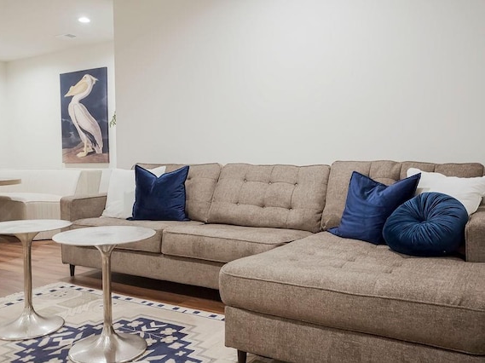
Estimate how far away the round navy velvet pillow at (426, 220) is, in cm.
211.1
